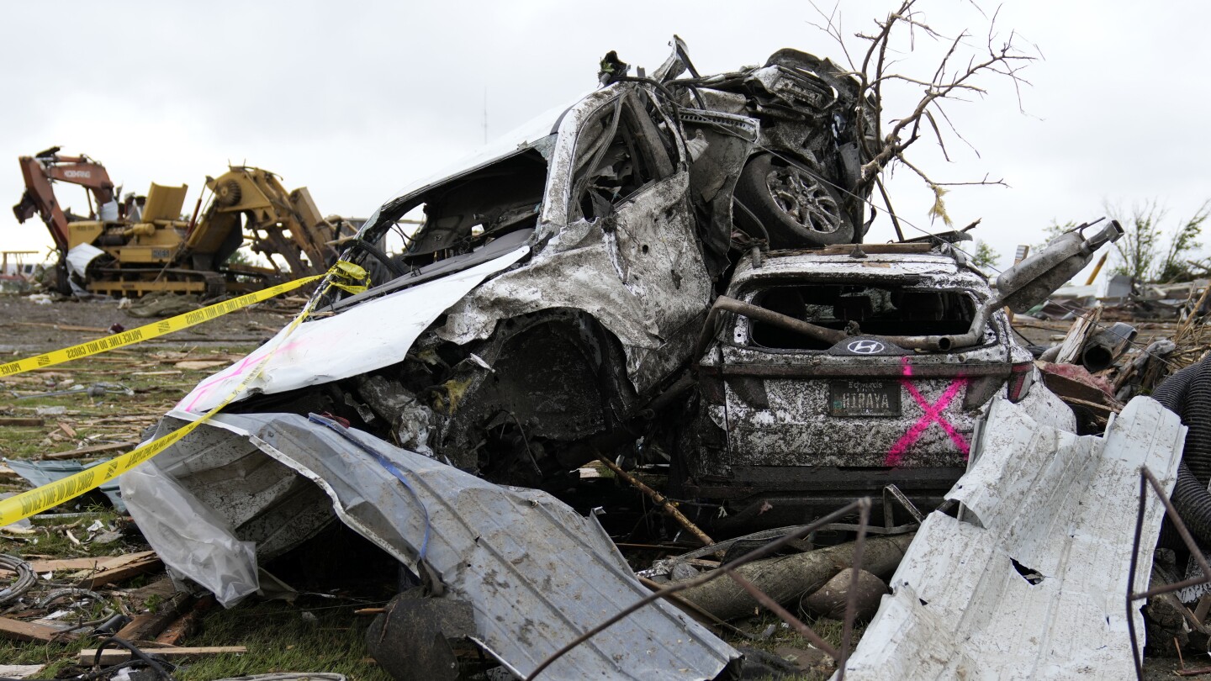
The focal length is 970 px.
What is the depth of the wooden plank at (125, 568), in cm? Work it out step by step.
Edges: (77, 586), (159, 559)
Actual span ≈ 39.1 cm
Span in pixels = √((159 - 77)² + (586 - 559)²) = 86 px
Distance from the camera = focal length · actual span / span in pixels = 970 · 39.1 / 86 = 441.0 cm
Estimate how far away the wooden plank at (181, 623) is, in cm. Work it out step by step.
Edges: (158, 643), (213, 596)
Actual span ≈ 28.1 cm
Span in pixels = √((213 - 158)² + (643 - 596)²) = 72 px
Distance from the camera = focal length · actual span / span in pixels = 970 · 28.1 / 72 = 378.6 cm
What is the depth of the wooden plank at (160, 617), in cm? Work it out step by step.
Edges: (128, 640), (187, 593)
Actual span ≈ 29.4 cm
Span in pixels = √((187 - 128)² + (640 - 593)²) = 75 px
Distance from the camera = focal length · actual span / span in pixels = 970 · 29.4 / 75 = 380.2 cm
